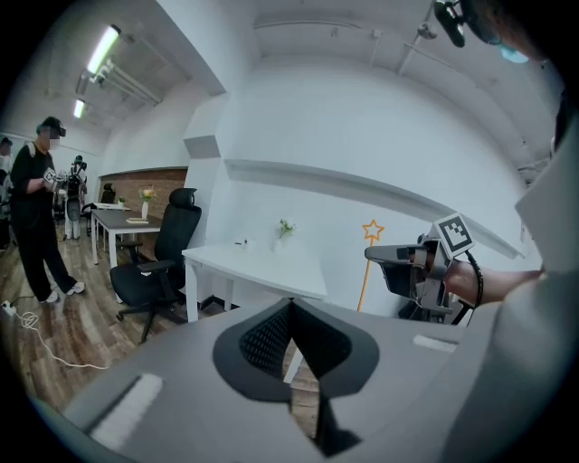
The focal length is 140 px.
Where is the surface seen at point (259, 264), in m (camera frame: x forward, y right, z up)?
(0.760, -0.171, -0.194)

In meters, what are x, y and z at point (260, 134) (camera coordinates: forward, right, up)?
(1.006, -0.245, 0.822)

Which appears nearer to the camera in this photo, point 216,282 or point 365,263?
point 365,263

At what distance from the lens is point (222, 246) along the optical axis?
0.952 metres

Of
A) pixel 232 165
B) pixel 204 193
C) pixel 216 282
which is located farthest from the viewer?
pixel 216 282

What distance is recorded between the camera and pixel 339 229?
3.546 ft

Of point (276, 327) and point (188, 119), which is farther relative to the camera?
point (188, 119)

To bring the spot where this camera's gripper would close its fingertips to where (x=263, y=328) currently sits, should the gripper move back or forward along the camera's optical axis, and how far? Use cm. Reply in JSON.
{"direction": "back", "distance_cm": 4.1}

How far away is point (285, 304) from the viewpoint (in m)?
0.095

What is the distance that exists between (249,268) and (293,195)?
71.6 centimetres

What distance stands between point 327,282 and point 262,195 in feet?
3.113

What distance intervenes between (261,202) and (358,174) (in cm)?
82.0

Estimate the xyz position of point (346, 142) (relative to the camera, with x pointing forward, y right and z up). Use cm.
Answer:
(90.1, 44.8, 68.5)

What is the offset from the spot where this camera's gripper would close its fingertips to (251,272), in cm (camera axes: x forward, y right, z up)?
(51.9, -18.6, -14.9)

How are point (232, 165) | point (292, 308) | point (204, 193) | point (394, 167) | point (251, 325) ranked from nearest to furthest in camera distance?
point (251, 325)
point (292, 308)
point (394, 167)
point (204, 193)
point (232, 165)

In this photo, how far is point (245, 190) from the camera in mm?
1204

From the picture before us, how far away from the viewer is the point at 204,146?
3.197 ft

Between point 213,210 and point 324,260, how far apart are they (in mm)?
1049

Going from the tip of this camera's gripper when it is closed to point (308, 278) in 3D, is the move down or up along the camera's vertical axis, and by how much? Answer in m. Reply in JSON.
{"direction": "down", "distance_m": 0.202}

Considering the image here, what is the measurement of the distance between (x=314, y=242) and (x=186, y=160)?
159.9 centimetres

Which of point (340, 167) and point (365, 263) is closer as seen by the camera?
point (340, 167)

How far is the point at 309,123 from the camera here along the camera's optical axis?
3.083 feet

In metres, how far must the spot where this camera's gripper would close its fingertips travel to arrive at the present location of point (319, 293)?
0.509

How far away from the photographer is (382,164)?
0.866 meters

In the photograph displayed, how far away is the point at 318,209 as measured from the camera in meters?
1.104

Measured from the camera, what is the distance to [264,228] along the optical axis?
46.58 inches

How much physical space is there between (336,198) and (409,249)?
962mm
